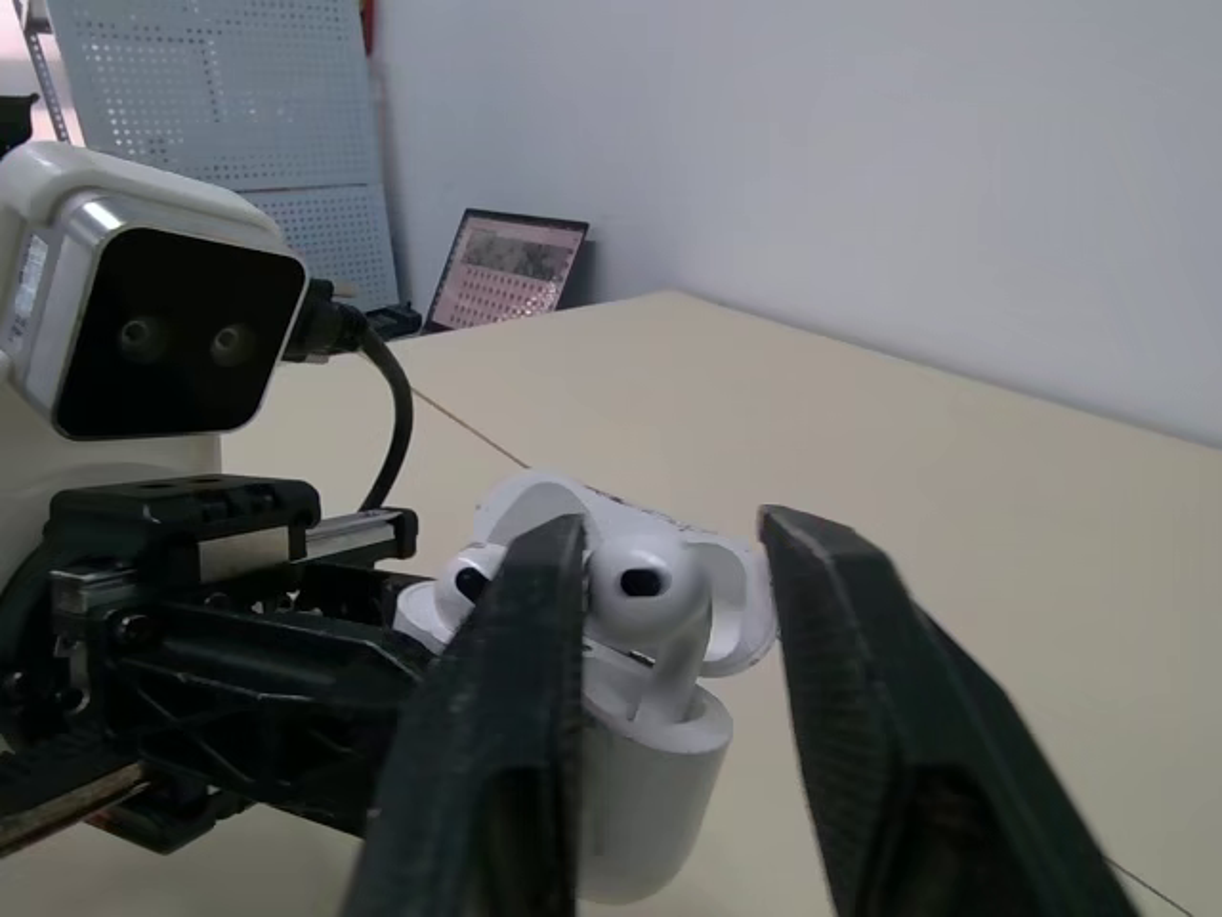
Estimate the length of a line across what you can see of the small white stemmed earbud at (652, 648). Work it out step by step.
Physical span ≈ 2.6 cm
Edge pixels: (647, 535), (656, 723)
Span in the image = √((656 - 647)² + (723 - 535)²) = 188 px
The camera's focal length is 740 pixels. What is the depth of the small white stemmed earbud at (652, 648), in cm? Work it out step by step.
Depth = focal length × physical span / span in the image = 740 × 2.6 / 188 = 10.2 cm
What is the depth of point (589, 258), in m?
0.977
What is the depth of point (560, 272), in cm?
96.4
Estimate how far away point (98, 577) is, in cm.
11.4
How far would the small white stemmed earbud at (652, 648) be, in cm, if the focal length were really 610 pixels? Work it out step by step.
Depth = focal length × physical span / span in the image = 610 × 2.6 / 188 = 8.4 cm
